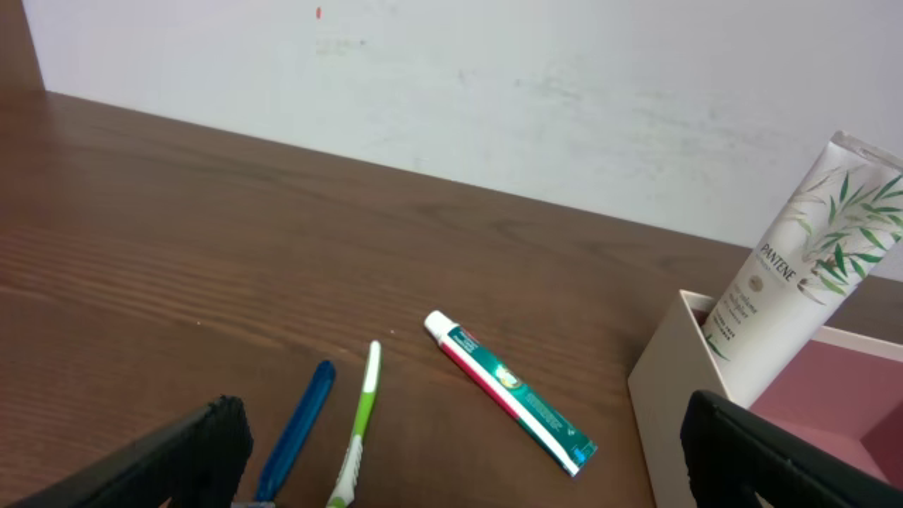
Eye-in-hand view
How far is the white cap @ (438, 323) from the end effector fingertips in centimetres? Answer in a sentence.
The distance from the fingertips to the white cap @ (438, 323) is 24.8 cm.
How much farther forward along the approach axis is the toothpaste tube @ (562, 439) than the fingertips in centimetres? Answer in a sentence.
The remaining forward travel before the fingers are even with the toothpaste tube @ (562, 439) is 13.6 cm.
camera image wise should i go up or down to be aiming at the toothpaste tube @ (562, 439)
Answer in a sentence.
In my own camera frame, to point at the toothpaste tube @ (562, 439) I have to go down.
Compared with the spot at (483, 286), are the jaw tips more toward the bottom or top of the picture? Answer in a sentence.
The jaw tips are closer to the bottom edge than the spot at (483, 286).
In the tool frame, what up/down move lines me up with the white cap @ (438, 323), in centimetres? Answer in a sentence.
In the gripper's own frame, the vertical correction needed to align with the white cap @ (438, 323) is 12.4 cm down.
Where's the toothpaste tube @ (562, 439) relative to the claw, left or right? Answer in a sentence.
From the hand's current position, the toothpaste tube @ (562, 439) is to the right.
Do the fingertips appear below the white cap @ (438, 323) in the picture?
Yes.
